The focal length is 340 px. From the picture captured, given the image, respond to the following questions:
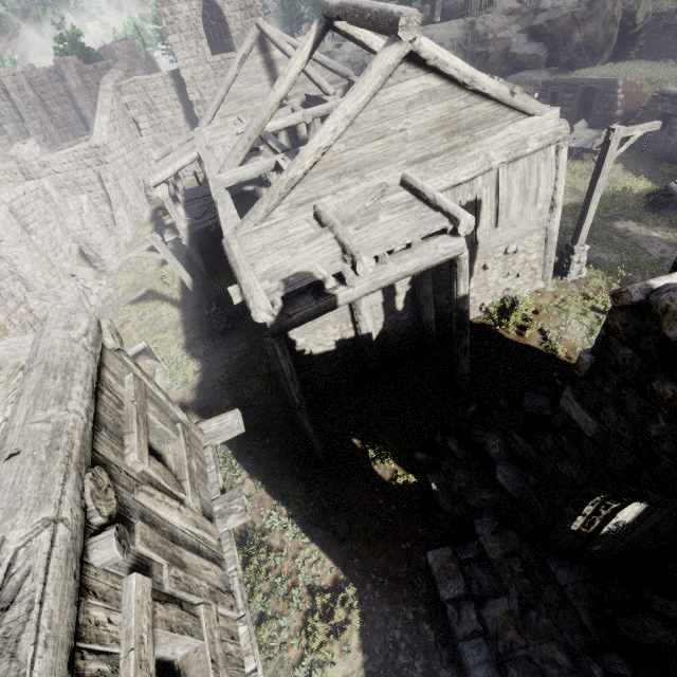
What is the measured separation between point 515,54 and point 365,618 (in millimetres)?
34875

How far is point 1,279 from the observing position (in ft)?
63.6

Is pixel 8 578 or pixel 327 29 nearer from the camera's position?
pixel 8 578

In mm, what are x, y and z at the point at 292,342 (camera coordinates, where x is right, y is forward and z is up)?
(-1335, 9820, -107)

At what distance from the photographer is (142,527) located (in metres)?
2.95

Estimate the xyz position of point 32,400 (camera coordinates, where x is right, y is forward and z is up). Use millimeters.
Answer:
(-2407, 2660, -486)

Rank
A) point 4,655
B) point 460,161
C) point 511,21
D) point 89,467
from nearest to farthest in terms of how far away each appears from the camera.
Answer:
point 4,655 < point 89,467 < point 460,161 < point 511,21

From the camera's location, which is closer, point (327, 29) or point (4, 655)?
point (4, 655)

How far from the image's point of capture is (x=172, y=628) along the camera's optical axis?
8.87ft

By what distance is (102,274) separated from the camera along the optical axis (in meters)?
20.9

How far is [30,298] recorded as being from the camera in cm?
1545

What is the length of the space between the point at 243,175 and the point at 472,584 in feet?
40.4

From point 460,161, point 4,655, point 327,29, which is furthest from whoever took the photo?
point 327,29

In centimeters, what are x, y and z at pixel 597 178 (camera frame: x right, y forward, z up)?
(794, 1039, 492)

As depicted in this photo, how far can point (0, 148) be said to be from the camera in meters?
29.3

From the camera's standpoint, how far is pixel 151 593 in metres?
2.58

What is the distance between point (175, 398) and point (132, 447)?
11.1 m

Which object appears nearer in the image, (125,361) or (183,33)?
(125,361)

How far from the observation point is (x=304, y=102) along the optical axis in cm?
1853

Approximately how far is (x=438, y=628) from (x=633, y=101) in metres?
26.7

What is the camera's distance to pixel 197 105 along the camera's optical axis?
23703mm

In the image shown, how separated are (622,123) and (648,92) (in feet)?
8.37

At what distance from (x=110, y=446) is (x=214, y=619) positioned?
6.50 feet
